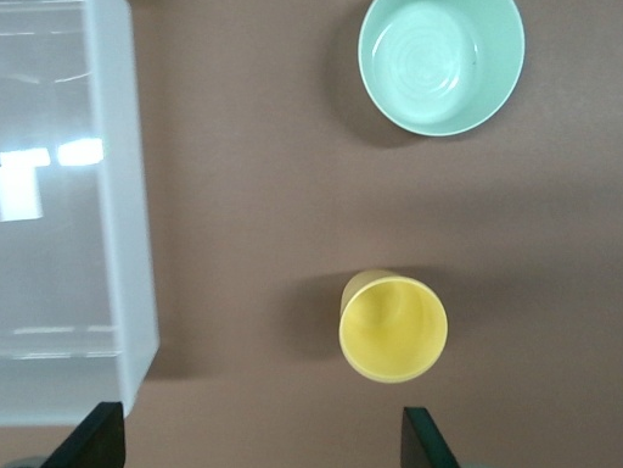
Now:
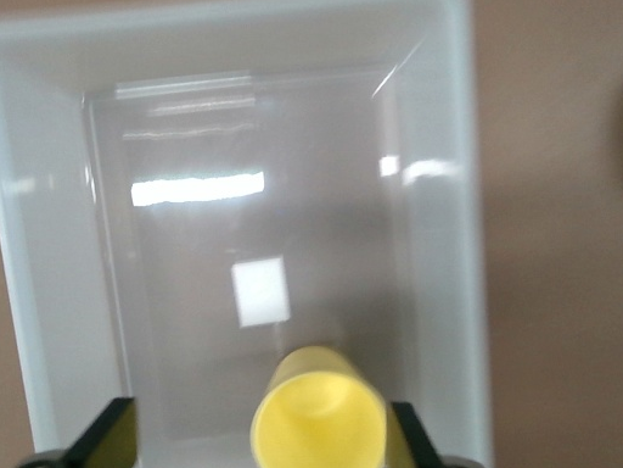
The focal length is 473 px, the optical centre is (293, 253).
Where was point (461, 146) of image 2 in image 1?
[98, 61]
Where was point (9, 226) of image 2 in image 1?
out of view
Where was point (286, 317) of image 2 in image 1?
[36, 214]
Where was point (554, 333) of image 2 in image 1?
[265, 243]
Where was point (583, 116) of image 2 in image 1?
[291, 53]
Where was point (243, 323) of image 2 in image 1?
[1, 217]
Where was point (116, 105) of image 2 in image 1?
out of view
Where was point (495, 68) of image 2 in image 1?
[213, 6]
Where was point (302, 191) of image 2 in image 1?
[47, 106]
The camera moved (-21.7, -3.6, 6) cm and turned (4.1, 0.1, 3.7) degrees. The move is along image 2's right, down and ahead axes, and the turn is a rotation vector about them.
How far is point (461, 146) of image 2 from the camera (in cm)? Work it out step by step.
In image 1: (98, 61)
Lens distortion: small
Corrected for the turn = (98, 61) rotated by (-4.1, -0.1, -3.7) degrees = (91, 112)
Parallax in x = 91 - 461 = -370 px
Pixels from centre = 91 - 293 = -202 px
Depth = (focal length * move right - pixels from centre * move ahead) / parallax = (473 * (-21.7) - (-202) * 6) / (-370) = (-10264.1 - (-1212)) / (-370) = -9052.1 / (-370) = 24.5 cm
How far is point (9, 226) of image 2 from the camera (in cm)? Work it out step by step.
In image 1: out of view, so can't triangulate
Depth ≈ 23.7 cm
